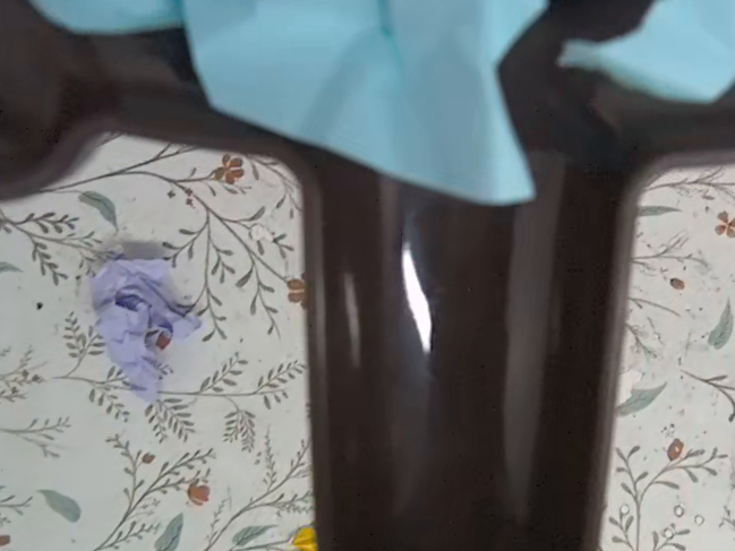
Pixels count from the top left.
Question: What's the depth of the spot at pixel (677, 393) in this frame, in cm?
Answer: Maybe 40.0cm.

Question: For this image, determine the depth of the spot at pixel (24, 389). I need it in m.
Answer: I'd estimate 0.437m.

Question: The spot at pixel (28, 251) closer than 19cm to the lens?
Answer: No.

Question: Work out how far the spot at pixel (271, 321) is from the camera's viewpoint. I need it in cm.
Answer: The camera is 42.8cm from the spot at pixel (271, 321).

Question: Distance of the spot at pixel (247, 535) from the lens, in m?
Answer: Somewhere near 0.417m.

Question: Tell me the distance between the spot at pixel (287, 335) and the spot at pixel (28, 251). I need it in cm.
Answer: It's about 14.9cm.

